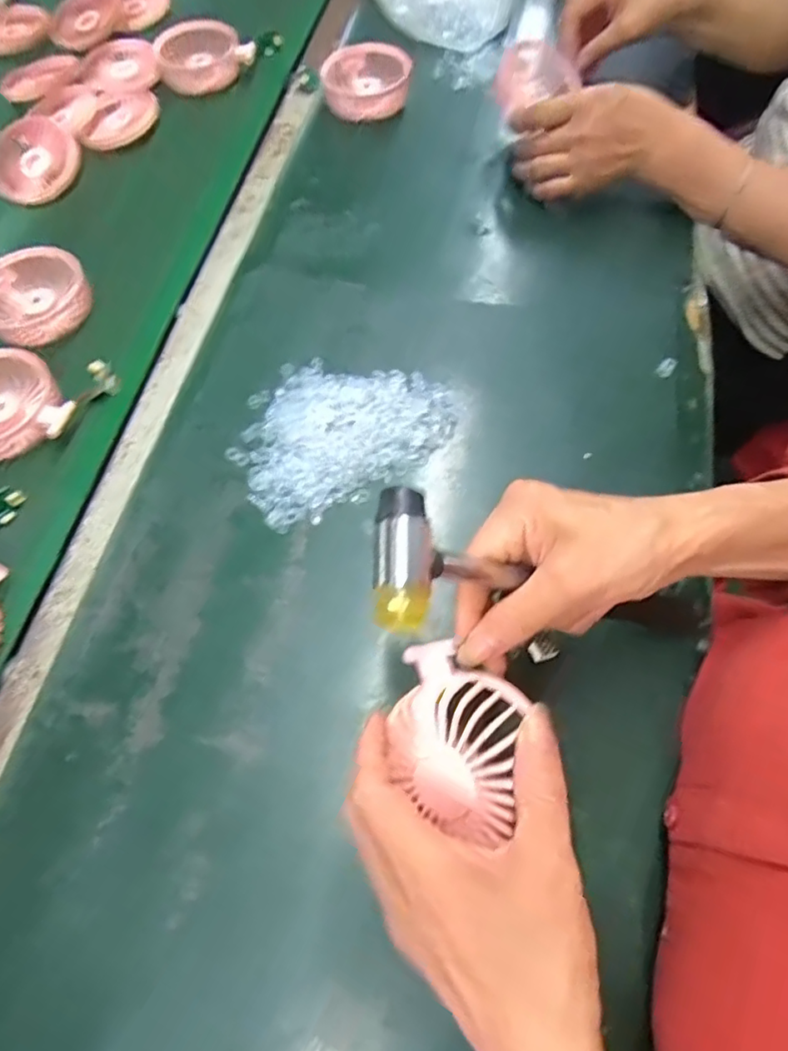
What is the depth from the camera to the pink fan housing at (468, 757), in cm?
27.4
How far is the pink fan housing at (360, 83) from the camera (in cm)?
59.8
